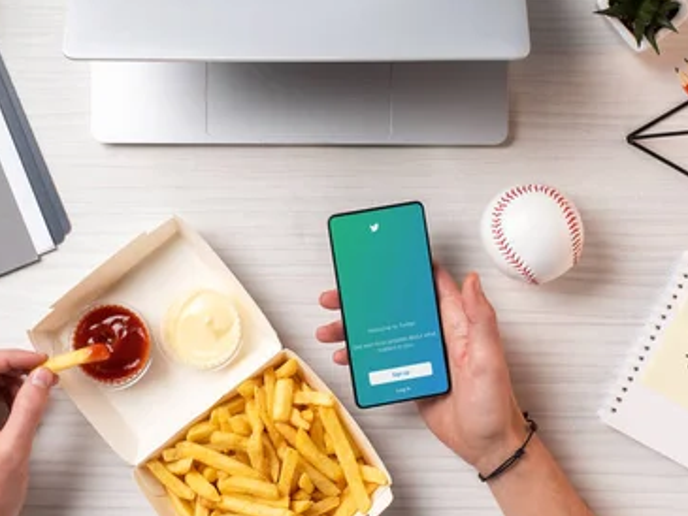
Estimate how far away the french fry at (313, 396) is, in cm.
77.1
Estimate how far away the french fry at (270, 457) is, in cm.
78.2
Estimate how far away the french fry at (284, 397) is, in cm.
77.0
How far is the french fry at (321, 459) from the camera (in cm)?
77.4
